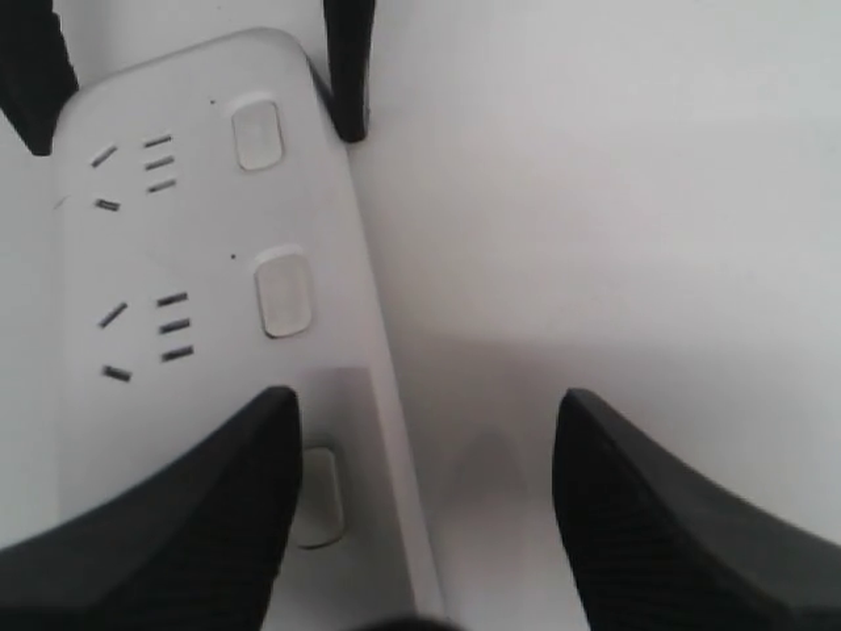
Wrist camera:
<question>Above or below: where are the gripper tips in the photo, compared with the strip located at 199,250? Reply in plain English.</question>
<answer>The gripper tips appear below the strip located at 199,250 in the photo.</answer>
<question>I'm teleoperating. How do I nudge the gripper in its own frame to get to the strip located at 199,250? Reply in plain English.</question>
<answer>Expressed in the hand's own frame, the displacement to the strip located at 199,250 is 5.0 cm to the left, 3.0 cm up and 3.9 cm forward.</answer>
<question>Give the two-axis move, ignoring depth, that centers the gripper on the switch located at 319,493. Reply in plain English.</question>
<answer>Along its own axes, the gripper should go toward the switch located at 319,493 by 2.0 cm to the left and 0.7 cm down.</answer>
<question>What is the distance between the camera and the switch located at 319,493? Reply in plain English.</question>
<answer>Relative to the camera, the switch located at 319,493 sits at a depth of 12.4 cm.</answer>
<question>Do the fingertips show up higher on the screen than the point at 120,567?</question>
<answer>Yes.</answer>
